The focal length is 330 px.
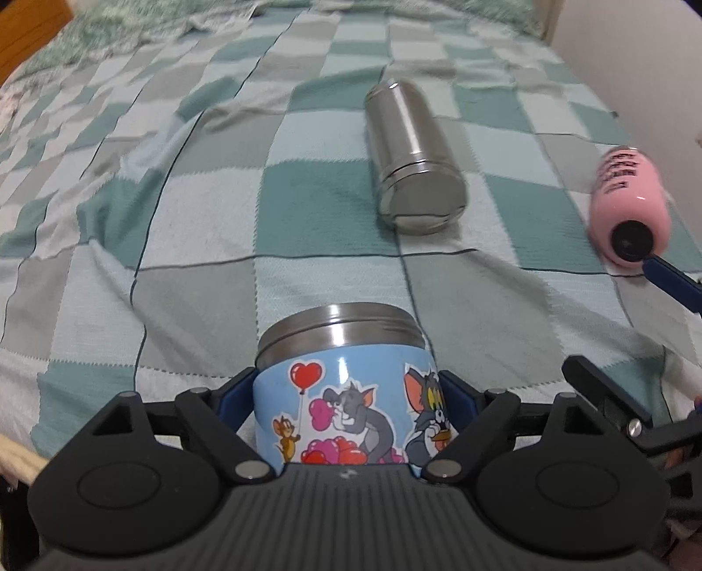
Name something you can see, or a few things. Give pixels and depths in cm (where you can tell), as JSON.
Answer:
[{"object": "pink cup", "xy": [630, 207]}, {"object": "light blue cartoon-sticker cup", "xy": [351, 404], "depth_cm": 10.0}, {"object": "checked quilt", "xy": [176, 220], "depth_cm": 24.1}, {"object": "steel cup", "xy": [413, 163], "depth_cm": 19.7}]

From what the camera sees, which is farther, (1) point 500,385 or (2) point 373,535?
(1) point 500,385

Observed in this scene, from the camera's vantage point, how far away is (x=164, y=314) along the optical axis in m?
0.190

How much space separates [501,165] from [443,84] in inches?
7.10

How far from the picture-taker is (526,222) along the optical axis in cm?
25.0

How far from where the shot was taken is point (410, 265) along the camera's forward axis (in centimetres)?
22.5

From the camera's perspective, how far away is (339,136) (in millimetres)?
296

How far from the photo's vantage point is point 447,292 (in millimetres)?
214

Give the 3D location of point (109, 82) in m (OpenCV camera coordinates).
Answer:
(-0.507, -0.441, 0.433)

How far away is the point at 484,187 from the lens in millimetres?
268

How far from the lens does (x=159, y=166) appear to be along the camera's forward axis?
0.258 metres

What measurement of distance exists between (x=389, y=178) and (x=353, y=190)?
5.6cm

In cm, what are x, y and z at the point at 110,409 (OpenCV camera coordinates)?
(-7.2, 3.5, 7.4)

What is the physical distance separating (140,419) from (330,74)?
421mm

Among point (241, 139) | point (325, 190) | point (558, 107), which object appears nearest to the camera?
point (325, 190)

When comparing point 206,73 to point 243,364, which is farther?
point 206,73

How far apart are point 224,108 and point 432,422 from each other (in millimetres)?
371

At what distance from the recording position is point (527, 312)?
0.674 feet
